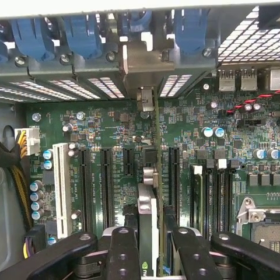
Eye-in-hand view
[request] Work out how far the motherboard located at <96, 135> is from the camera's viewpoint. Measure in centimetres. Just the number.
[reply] 21.0
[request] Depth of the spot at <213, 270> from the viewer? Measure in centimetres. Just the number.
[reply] 7.4
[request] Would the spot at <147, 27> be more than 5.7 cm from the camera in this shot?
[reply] yep
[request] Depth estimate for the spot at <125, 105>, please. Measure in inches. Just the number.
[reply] 8.2
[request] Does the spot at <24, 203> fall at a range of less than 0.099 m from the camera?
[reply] nope
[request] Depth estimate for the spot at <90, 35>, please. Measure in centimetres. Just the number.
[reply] 8.6
